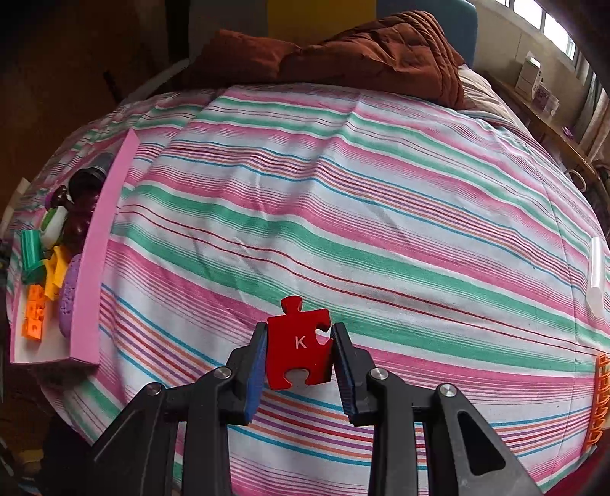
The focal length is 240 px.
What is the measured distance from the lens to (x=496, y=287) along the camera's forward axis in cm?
14.0

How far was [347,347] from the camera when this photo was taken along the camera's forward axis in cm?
9.7

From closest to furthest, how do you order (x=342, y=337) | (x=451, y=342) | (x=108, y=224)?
(x=342, y=337)
(x=451, y=342)
(x=108, y=224)

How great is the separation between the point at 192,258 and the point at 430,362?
0.572 feet

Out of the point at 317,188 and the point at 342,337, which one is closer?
the point at 342,337

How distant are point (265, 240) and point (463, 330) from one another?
0.153 metres

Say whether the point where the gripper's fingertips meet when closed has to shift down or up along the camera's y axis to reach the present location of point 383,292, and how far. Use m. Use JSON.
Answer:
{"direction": "up", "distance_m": 0.020}

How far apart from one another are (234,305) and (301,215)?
3.14 inches

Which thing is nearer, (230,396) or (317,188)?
(230,396)

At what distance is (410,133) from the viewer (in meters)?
0.220

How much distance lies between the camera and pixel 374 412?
65mm

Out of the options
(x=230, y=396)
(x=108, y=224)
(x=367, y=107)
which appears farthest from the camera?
(x=367, y=107)

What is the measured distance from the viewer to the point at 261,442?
3.99 inches

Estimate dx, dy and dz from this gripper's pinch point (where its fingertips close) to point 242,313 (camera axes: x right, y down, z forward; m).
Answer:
(-0.036, -0.008, 0.009)

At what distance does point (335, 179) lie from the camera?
187mm

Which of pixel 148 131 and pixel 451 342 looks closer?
pixel 451 342

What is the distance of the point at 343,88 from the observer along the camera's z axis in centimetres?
27.3

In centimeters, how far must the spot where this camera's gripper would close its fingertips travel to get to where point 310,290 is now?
2.8

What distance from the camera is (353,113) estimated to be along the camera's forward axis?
23.4 cm

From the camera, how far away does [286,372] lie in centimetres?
10.8

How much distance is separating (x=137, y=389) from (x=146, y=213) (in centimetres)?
14.2

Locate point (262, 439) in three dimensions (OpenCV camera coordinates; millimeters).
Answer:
(-21, 96, 103)

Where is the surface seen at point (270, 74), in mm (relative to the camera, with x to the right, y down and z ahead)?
(-43, -288, 264)

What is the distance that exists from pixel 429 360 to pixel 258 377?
0.105 meters

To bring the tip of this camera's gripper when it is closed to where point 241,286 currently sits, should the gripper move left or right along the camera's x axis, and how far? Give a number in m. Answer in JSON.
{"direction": "left", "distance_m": 0.038}

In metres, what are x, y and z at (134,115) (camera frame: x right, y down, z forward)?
(-0.335, -0.306, 0.311)

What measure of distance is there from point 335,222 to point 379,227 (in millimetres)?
34
